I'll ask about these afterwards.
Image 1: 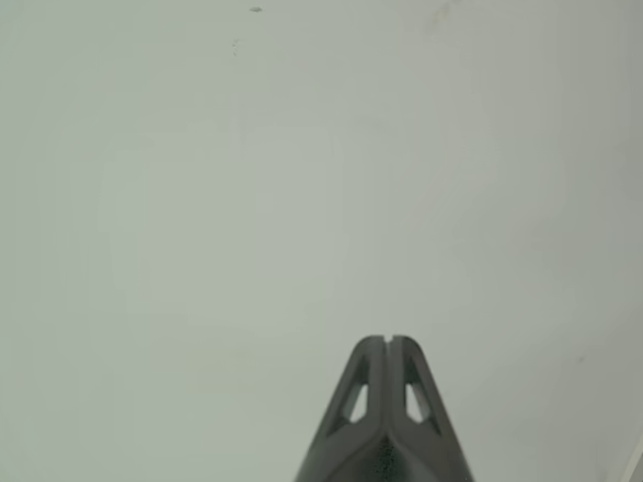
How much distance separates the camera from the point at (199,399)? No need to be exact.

26 in

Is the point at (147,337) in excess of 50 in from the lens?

no

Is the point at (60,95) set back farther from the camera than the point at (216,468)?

no

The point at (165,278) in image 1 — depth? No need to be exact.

24 in

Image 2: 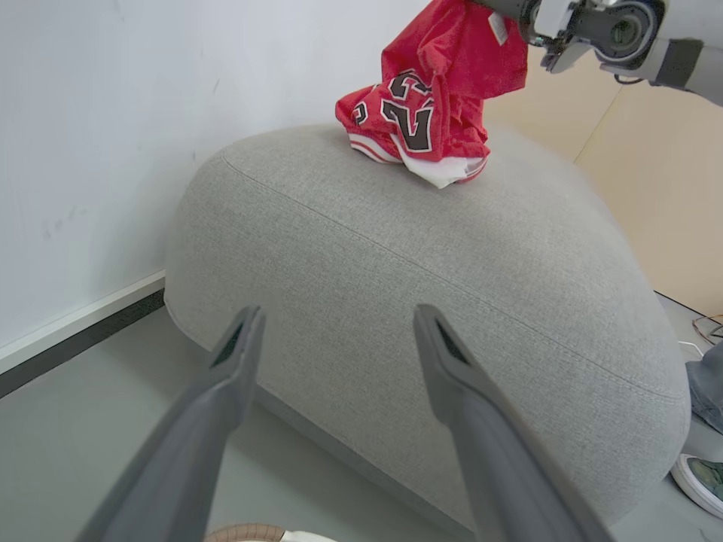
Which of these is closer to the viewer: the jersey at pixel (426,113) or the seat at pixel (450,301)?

the seat

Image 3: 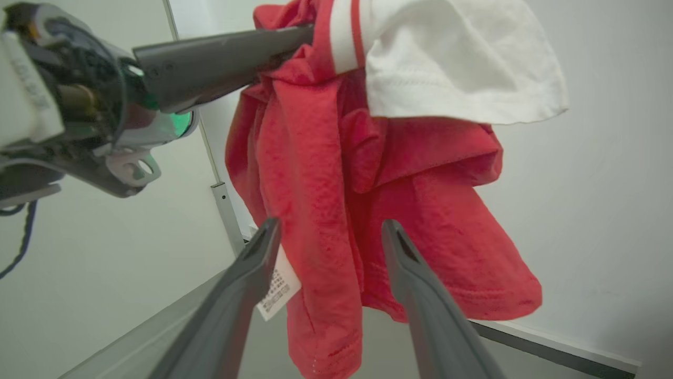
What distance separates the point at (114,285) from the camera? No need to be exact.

25 in

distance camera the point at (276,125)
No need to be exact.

5 in

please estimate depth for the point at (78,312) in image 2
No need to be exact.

18 in

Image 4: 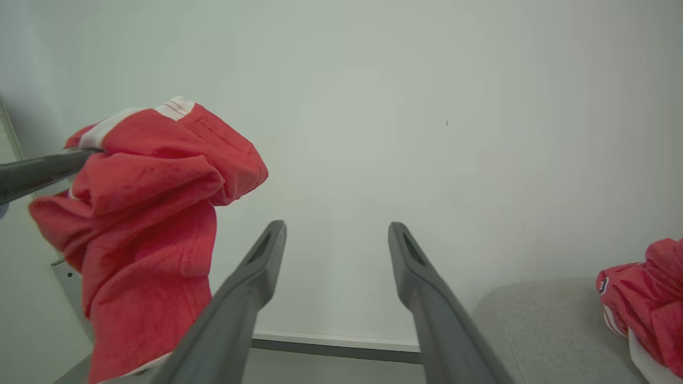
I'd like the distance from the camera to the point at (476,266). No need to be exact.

22 in

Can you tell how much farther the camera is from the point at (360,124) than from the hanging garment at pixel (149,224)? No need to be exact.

15 in

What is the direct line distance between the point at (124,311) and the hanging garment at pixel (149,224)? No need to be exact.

2 in

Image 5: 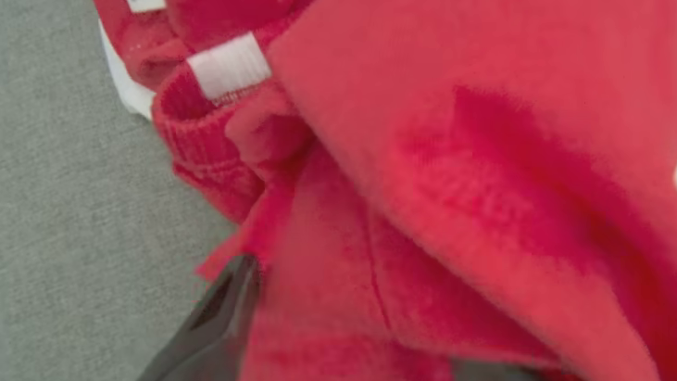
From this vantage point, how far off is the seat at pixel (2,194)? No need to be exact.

7 in

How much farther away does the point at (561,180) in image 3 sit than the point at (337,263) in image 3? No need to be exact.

12 in

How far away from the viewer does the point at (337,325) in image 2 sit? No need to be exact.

14 in

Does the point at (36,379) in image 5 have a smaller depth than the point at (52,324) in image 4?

yes

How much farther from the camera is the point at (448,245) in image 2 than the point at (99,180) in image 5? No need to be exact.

7 in

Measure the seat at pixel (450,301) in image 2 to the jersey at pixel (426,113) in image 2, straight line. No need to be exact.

8 in

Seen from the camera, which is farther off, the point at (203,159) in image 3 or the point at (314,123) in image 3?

the point at (203,159) in image 3

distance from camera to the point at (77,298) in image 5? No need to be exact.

6 in

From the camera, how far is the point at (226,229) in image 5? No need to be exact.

6 in

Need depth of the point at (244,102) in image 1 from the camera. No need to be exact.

21 in

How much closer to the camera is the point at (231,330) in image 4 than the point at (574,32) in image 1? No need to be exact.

17 in

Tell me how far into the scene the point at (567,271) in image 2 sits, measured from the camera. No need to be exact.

14 in

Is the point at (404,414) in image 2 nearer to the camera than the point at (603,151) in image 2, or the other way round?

the point at (404,414) in image 2

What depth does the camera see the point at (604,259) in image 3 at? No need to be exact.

17 in

